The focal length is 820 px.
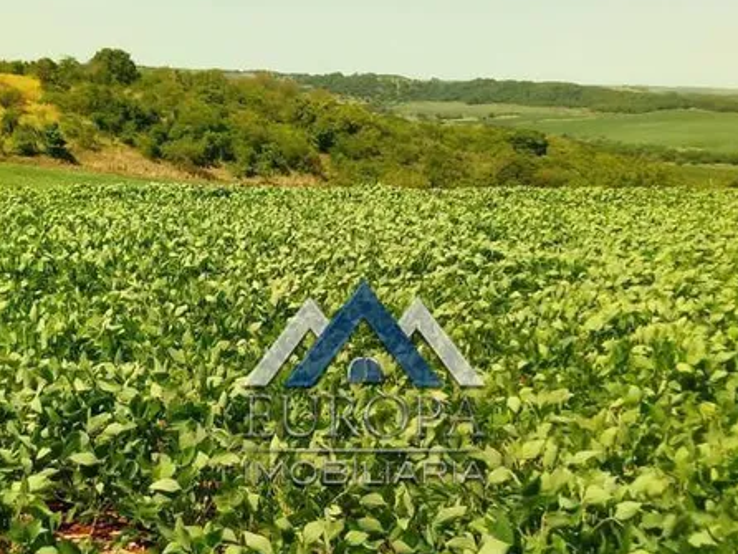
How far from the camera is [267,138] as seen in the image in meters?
79.6

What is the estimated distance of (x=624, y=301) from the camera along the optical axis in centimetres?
1025

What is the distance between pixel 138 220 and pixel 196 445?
15.7m

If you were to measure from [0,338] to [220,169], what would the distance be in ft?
225

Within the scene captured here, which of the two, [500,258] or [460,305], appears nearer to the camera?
[460,305]

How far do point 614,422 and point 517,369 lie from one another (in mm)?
2027

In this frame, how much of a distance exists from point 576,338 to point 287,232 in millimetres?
11106

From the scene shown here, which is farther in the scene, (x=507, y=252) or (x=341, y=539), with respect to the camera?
(x=507, y=252)

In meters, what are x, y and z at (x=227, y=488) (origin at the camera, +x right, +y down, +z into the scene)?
(-0.93, 1.39, 5.22)

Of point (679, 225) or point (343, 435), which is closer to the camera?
point (343, 435)

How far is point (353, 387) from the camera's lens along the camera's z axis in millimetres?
6791

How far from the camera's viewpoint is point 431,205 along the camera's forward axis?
28462mm

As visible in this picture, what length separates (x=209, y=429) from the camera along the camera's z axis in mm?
5417

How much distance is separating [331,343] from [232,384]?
6.22 ft

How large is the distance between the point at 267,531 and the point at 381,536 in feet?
2.26

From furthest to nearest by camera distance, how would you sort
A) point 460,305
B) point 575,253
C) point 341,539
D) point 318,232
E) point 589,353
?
point 318,232
point 575,253
point 460,305
point 589,353
point 341,539

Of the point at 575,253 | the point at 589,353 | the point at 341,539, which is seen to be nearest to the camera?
the point at 341,539

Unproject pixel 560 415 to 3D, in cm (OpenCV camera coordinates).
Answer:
(134, 99, 580)

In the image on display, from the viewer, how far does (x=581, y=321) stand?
30.8 feet

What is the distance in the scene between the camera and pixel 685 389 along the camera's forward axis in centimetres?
718

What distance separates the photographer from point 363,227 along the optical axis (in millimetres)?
20434

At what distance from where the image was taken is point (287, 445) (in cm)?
549

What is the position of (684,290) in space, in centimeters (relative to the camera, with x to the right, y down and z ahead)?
(440, 21, 1179)
